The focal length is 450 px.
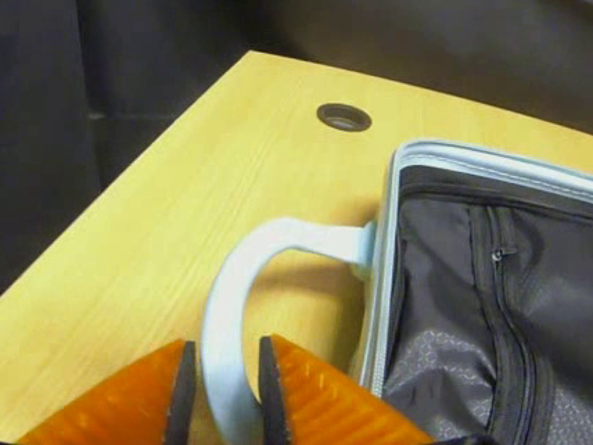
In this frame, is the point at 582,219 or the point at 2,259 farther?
the point at 2,259

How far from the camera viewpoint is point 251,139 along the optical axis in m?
0.323

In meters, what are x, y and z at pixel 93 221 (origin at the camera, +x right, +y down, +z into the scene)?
(-0.108, 0.001, 0.220)

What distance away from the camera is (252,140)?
0.321m

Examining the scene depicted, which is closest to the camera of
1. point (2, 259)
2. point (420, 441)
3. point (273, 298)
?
point (420, 441)

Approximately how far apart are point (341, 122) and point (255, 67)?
146 mm

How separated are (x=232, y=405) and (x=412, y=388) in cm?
8.3

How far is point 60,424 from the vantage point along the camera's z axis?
0.087 meters

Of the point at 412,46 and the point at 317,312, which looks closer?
the point at 317,312

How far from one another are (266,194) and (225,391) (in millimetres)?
164

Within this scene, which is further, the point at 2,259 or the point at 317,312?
the point at 2,259

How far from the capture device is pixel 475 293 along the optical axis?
21.8 cm

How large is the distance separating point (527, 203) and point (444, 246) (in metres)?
0.074

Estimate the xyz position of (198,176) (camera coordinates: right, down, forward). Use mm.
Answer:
(-61, -32, 272)

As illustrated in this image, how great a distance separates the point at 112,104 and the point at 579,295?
0.578 metres

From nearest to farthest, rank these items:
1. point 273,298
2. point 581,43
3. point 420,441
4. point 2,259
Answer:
point 420,441 < point 273,298 < point 581,43 < point 2,259

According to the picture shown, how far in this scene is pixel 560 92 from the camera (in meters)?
0.471

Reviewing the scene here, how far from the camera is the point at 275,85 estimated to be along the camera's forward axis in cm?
41.8

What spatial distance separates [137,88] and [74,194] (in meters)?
0.199

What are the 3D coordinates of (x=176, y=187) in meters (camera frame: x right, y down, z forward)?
(-0.072, -0.023, 0.259)

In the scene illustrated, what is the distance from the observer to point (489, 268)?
229 mm

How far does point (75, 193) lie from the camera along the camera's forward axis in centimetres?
58.0

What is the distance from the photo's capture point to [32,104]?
1.546 feet
